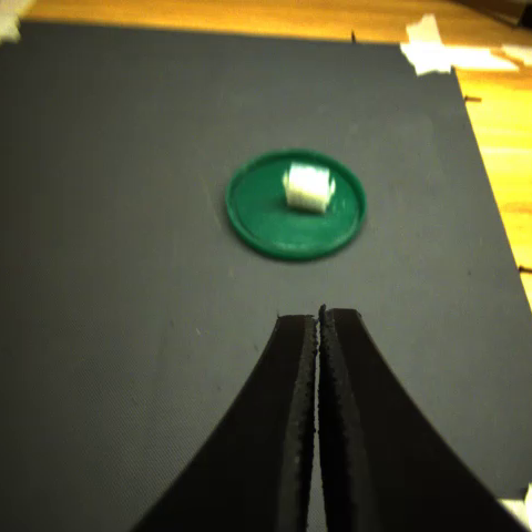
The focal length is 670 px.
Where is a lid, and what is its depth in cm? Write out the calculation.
Location: (277, 227)
Edge pixels: (227, 213), (365, 197)
Size in the image = sqrt((365 - 227)^2 + (213 - 197)^2) = 139 px
True size ≈ 8.5 cm
Depth = focal length * true size / size in the image = 670 * 8.5 / 139 = 41.0 cm
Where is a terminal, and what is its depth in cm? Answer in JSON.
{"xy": [306, 186], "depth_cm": 39.8}
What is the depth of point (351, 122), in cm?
47.6
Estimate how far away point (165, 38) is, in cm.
52.6
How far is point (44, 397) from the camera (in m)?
0.324
